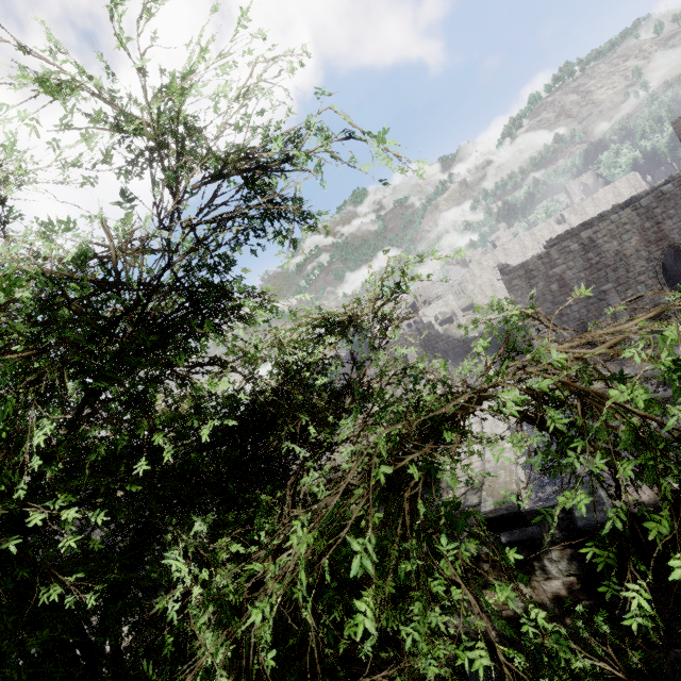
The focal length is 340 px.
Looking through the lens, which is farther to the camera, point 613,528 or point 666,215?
point 666,215

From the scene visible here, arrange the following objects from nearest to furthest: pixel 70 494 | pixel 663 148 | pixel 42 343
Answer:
pixel 42 343
pixel 70 494
pixel 663 148

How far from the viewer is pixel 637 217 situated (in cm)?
1870

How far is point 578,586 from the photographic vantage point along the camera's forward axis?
4.60 meters

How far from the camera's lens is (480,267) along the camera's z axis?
6738 centimetres

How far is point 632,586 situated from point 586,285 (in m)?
23.7

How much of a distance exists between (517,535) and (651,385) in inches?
605

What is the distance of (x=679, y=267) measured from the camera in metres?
19.6

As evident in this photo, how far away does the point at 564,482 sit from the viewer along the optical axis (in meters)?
12.4

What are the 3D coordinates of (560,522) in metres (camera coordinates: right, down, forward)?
(3.08, 2.56, 4.77)

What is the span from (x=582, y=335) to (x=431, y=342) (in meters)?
32.8

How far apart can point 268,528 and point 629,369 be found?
63.1 ft

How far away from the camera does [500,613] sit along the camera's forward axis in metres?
5.12

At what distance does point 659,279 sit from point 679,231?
2.57 metres

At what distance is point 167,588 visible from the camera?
3.23 meters

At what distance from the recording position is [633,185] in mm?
54031

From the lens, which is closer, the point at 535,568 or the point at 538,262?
the point at 535,568

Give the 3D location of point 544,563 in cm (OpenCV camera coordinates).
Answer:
(280, 306, 468)

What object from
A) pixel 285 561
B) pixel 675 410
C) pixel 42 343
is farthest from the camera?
pixel 285 561

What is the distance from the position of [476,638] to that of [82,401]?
6.46m

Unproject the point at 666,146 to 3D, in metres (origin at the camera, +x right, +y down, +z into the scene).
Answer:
(59.50, -35.43, 62.12)

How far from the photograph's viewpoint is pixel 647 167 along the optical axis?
6488 centimetres
